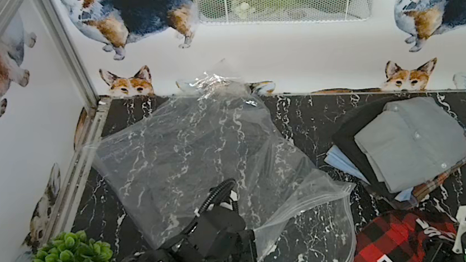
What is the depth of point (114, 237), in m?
0.961
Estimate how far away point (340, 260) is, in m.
0.912
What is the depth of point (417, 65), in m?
1.217
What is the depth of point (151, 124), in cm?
118.2
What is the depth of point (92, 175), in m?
1.067
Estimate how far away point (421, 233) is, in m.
0.857
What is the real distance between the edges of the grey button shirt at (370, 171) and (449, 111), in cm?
27.4
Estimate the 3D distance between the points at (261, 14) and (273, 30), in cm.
20.4
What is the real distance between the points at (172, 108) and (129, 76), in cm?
16.1
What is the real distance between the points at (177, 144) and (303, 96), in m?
0.398
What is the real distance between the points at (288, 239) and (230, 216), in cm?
36.4
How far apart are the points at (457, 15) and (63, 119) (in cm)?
113.8
